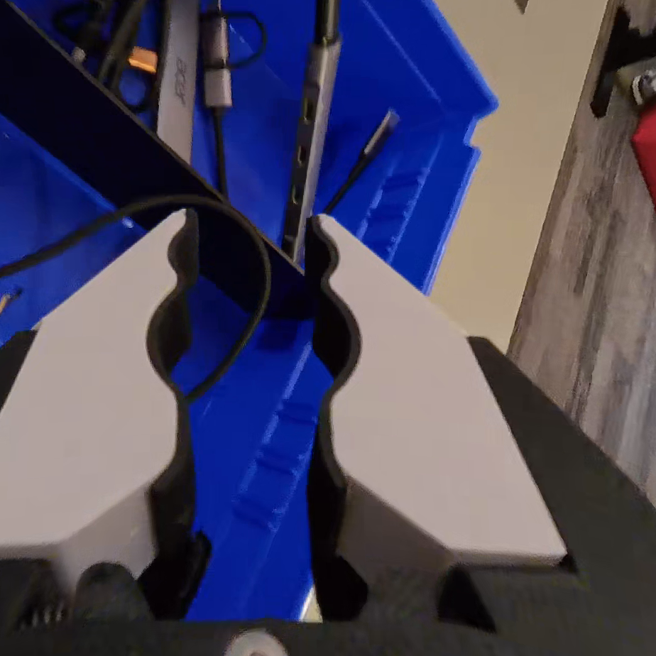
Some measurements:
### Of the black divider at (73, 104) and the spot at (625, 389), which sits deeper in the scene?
the spot at (625, 389)

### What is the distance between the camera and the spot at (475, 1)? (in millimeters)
about 481 millimeters

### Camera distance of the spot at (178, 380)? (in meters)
about 0.291 meters

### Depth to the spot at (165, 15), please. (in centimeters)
about 23.0 centimeters

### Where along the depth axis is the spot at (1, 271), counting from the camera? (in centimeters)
about 19.5 centimeters

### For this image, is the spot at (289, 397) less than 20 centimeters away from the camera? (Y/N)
N

